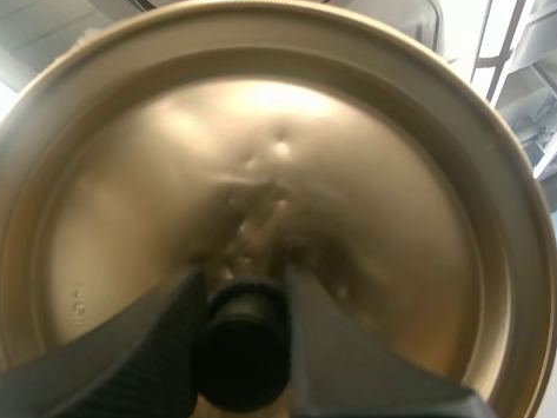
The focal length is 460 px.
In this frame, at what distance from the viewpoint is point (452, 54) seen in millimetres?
2303

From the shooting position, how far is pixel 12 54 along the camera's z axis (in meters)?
2.683

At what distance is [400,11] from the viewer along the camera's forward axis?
208.7 centimetres

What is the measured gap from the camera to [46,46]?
106.41 inches

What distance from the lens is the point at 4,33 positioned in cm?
256.1

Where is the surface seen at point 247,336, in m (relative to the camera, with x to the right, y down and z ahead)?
(-0.007, 0.031, 0.113)

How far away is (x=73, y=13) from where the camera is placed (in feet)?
8.457

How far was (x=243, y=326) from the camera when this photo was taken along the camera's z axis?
113mm

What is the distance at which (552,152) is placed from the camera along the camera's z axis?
477.8 cm

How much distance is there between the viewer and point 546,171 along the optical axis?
17.371ft
